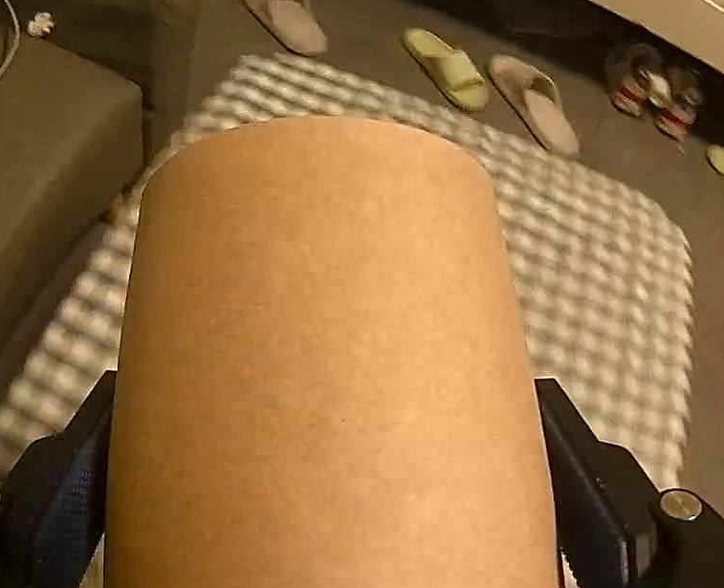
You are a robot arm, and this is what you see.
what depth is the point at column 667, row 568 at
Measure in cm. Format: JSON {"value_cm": 6.5}
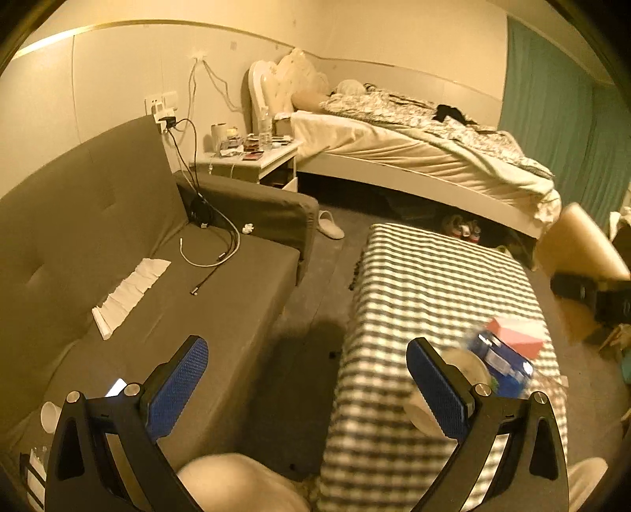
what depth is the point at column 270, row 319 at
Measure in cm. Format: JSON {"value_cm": 62.1}
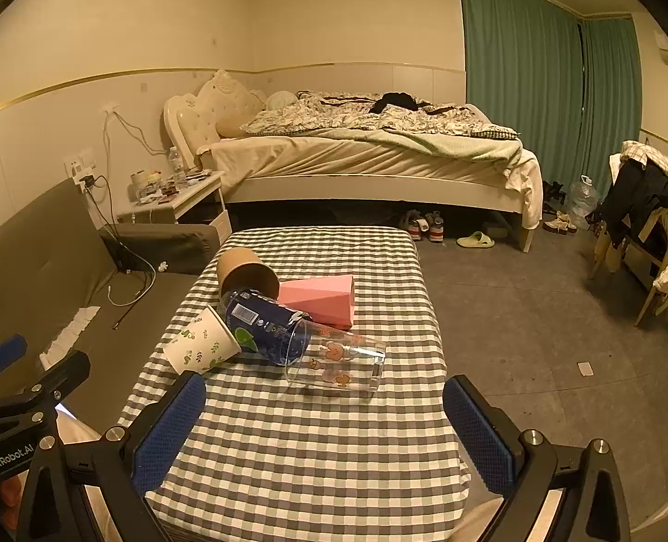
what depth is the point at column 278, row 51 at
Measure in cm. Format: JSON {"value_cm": 215.2}
